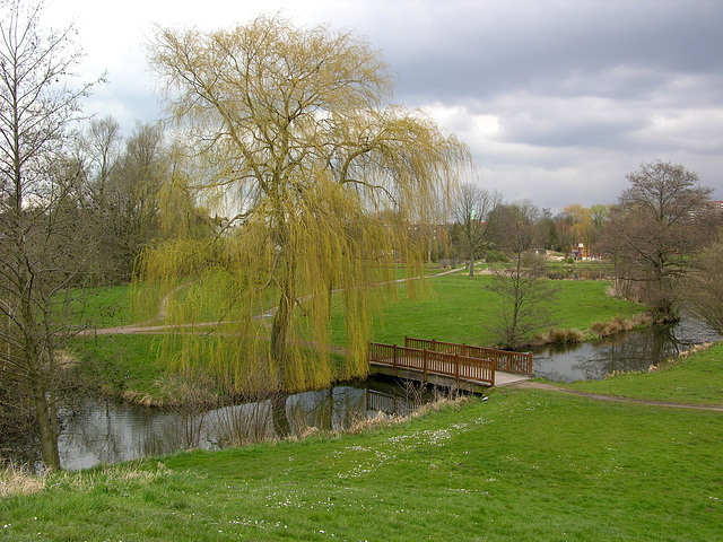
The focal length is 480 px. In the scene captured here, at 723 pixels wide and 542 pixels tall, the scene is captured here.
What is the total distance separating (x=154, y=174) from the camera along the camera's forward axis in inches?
630

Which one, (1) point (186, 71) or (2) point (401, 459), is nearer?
(2) point (401, 459)

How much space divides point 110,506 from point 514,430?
8.96 m

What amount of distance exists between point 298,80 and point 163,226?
21.4ft

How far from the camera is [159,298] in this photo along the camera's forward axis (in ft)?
50.1

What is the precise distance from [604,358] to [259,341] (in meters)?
18.9

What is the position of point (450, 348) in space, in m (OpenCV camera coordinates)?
(3.71, 3.24, 20.06)

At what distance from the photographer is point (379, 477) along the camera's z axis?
8.65 meters

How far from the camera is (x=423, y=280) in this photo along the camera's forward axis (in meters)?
16.7

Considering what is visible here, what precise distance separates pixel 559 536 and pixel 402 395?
39.9ft

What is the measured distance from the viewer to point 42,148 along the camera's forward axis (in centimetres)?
923

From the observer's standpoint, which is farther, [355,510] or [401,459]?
[401,459]

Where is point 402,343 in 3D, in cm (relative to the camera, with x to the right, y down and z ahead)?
(216, 381, 2508)

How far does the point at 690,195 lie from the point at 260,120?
32.2m

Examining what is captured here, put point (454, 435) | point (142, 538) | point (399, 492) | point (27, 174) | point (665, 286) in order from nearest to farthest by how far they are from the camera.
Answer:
point (142, 538)
point (399, 492)
point (27, 174)
point (454, 435)
point (665, 286)

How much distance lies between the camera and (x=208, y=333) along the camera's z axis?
15203mm

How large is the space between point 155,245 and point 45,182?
22.6 feet

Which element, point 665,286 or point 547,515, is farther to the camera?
point 665,286

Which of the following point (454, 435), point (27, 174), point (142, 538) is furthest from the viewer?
point (454, 435)

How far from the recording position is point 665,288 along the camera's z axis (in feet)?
109

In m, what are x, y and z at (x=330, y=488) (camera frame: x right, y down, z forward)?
(-0.49, 3.46, 7.63)

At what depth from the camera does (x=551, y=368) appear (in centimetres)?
2277

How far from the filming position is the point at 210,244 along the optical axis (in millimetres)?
15406
